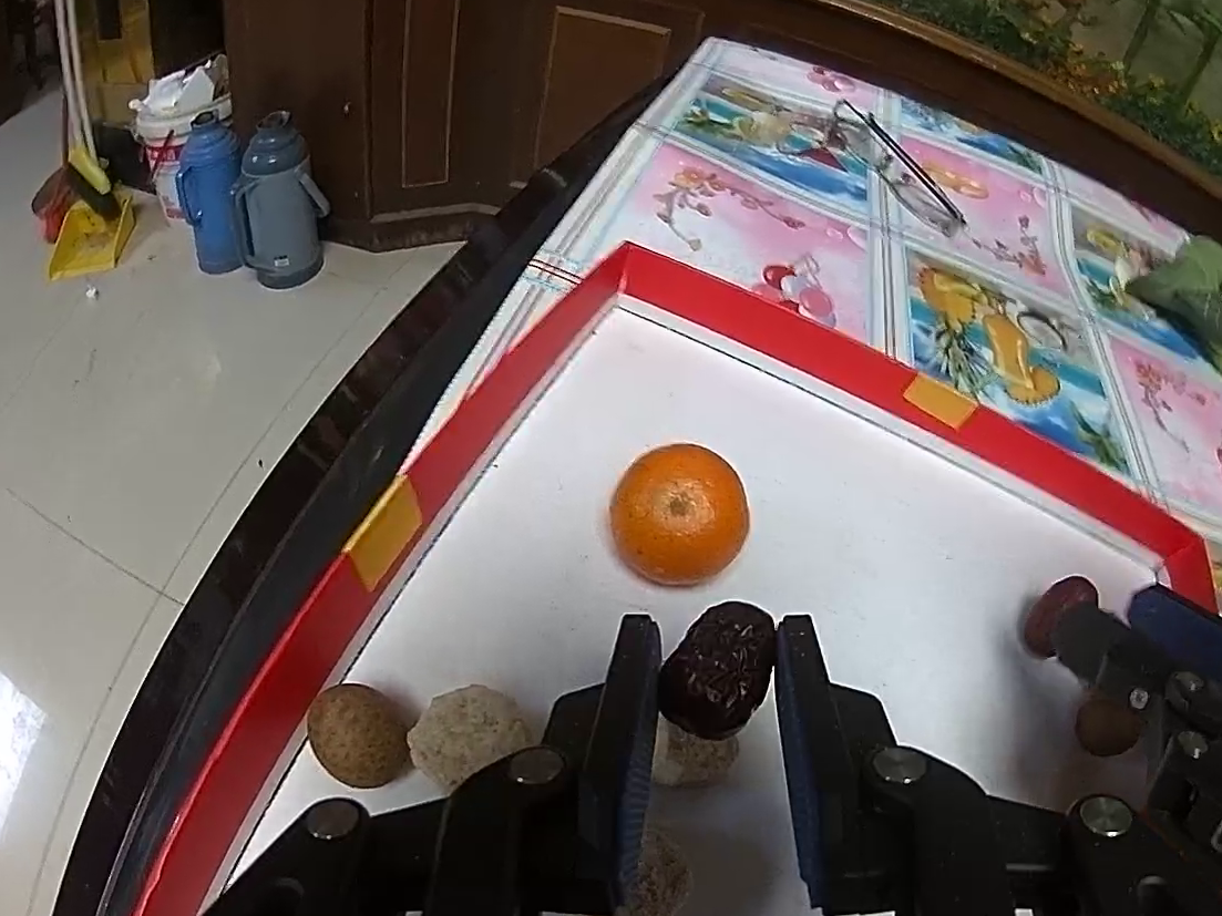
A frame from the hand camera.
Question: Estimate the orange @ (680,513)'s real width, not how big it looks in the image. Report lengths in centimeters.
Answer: 3.4 cm, roughly.

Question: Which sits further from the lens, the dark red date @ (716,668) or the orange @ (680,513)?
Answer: The orange is further.

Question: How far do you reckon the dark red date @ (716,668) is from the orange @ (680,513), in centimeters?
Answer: Best guess: 5.0 cm.

